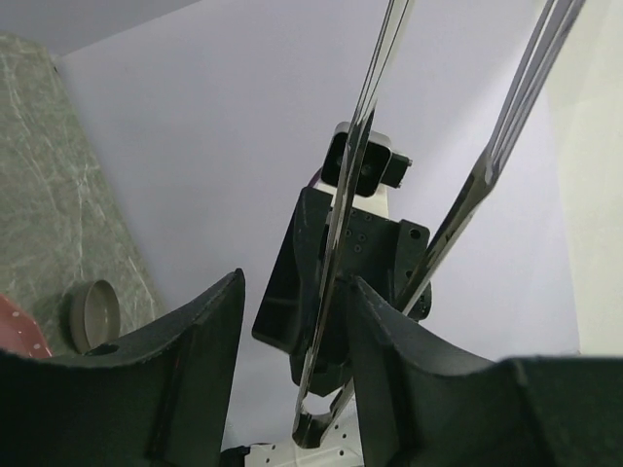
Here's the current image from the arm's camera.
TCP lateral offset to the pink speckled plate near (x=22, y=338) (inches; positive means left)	12.5
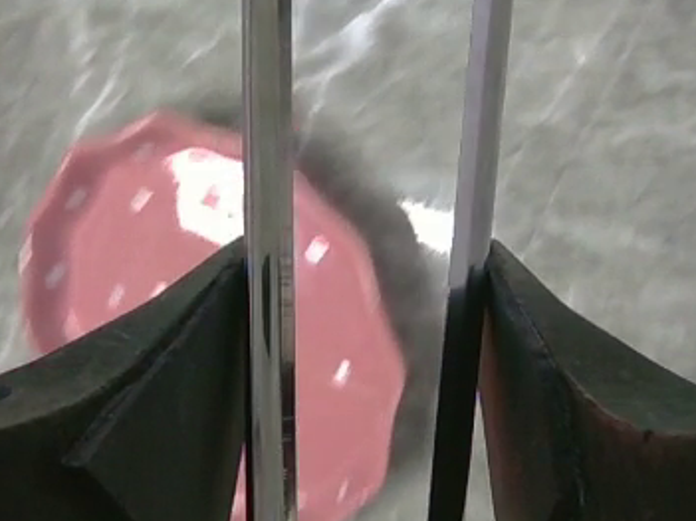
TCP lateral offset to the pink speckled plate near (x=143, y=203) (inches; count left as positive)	4.2
